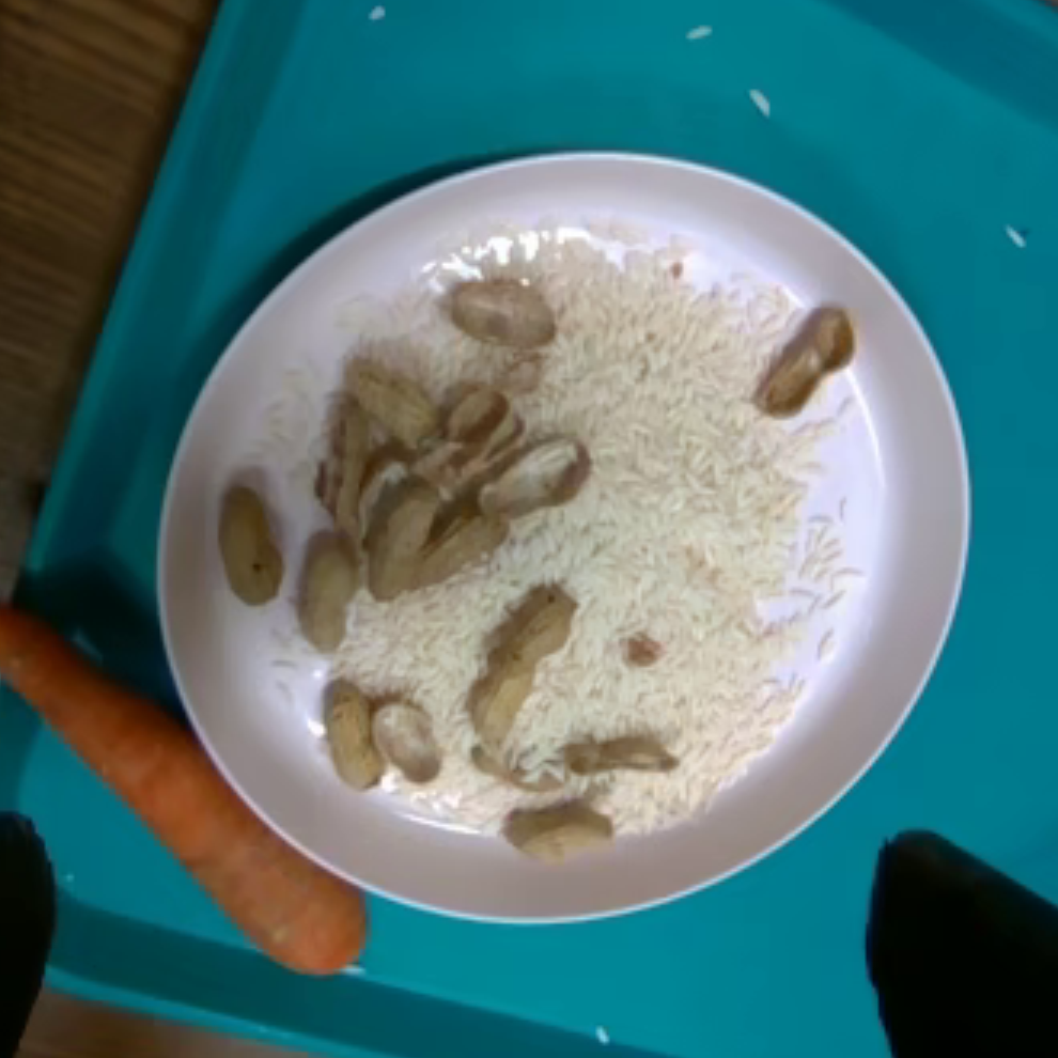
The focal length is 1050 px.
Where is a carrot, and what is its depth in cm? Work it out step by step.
Pixel: (293, 905)
Edges: (133, 810), (197, 743)
Size in the image = sqrt((197 - 133)^2 + (810 - 743)^2) = 93 px
Physical size ≈ 2.0 cm
Distance = focal length * physical size / size in the image = 1050 * 2.0 / 93 = 22.6 cm
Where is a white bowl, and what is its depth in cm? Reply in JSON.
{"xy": [444, 870], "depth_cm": 26.3}
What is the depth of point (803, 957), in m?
0.307
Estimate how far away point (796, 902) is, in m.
0.300
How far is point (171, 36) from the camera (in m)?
0.212
